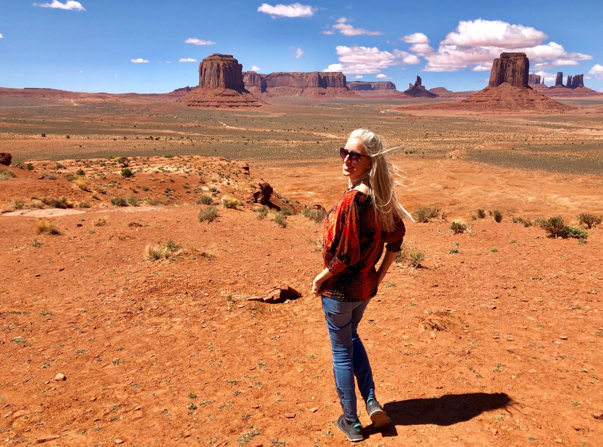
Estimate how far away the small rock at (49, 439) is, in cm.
313.3
